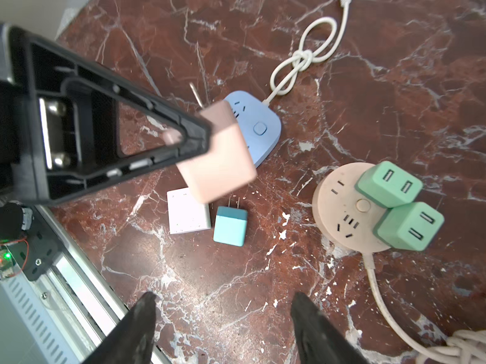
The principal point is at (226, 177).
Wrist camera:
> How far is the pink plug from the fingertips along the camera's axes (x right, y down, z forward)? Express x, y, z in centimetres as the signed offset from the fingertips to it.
(-0.1, -6.4, 2.1)
